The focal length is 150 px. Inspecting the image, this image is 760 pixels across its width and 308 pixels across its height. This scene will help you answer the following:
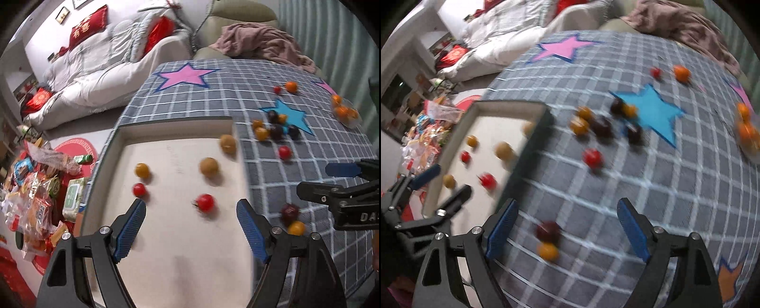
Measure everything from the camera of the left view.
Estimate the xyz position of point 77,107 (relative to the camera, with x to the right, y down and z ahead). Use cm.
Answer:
(-110.8, -52.9, 103.5)

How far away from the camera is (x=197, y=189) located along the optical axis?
18.9cm

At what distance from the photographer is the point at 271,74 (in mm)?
379

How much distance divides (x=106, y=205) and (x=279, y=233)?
0.721 feet

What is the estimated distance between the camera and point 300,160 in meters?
0.194

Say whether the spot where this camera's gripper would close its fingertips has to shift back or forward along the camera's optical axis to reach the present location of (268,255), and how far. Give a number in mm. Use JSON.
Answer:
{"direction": "back", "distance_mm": 76}

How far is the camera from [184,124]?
0.234 m

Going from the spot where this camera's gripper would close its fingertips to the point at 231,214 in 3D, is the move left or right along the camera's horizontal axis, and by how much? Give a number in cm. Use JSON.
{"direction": "right", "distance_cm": 4.9}

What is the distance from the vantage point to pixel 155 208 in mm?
180

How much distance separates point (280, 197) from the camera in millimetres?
168

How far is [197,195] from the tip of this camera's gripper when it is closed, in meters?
0.055

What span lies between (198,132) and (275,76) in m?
0.385

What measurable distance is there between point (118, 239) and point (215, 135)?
0.210 m

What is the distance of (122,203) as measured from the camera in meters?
0.188

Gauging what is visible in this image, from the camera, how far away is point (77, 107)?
3.368 feet

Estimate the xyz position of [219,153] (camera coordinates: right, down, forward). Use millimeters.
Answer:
(43, -13, 218)

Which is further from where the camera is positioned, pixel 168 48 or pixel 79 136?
pixel 79 136

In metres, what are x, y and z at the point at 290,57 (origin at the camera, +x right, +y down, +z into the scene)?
(0.627, -0.659, 0.579)

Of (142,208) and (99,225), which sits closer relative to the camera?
(142,208)

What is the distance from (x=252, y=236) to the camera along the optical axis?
0.077m

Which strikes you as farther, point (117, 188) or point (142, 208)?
point (117, 188)

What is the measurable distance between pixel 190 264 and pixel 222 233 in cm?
5.3

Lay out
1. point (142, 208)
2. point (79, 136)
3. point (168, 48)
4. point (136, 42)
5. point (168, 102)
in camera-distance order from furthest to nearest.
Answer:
point (79, 136) > point (136, 42) > point (168, 48) > point (168, 102) > point (142, 208)

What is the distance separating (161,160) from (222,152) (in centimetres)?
9.4

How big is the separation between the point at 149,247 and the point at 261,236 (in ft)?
0.453

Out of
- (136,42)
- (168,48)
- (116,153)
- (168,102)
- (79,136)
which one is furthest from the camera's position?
(79,136)

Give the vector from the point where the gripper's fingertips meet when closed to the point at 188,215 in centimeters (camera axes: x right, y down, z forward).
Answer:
(-0.2, 3.1, 4.0)
